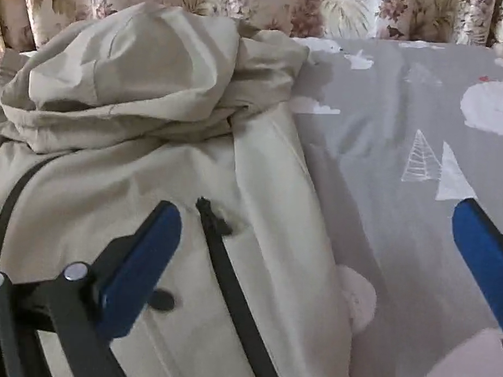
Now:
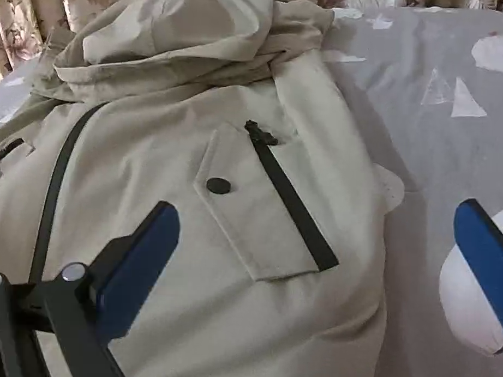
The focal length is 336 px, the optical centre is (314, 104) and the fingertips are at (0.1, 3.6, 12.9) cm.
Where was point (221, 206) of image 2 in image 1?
[162, 328]
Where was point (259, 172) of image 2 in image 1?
[208, 275]
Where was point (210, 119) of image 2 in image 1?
[157, 194]
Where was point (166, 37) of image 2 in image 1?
[111, 86]
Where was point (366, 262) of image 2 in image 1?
out of view
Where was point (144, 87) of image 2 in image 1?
[90, 140]
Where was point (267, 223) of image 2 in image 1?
[214, 352]
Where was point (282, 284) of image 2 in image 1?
out of view
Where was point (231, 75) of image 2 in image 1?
[186, 131]
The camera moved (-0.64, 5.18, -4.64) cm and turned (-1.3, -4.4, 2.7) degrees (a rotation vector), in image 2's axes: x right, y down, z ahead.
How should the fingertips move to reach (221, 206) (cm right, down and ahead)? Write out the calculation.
Match in image 1: (162, 328)
Lens distortion: too large to triangulate
Depth by eye ≈ 18.4 cm
Right of the camera ≈ -5.4 cm
Down from the camera ≈ 6.0 cm
Offset = (right, down, depth) - fingertips = (-5.4, 6.0, 18.4) - (0.1, 3.6, 12.9) = (-5.5, 2.4, 5.5) cm
Would the fingertips close on that exact spot? no
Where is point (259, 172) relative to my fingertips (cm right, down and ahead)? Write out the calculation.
Match in image 1: (208, 275)
Lens distortion: too large to triangulate
Depth by eye ≈ 21.4 cm
Right of the camera ≈ -3.6 cm
Down from the camera ≈ 4.5 cm
Offset = (right, down, depth) - fingertips = (-3.6, 4.5, 21.4) - (0.1, 3.6, 12.9) = (-3.7, 0.9, 8.5) cm
Would the fingertips close on that exact spot? no
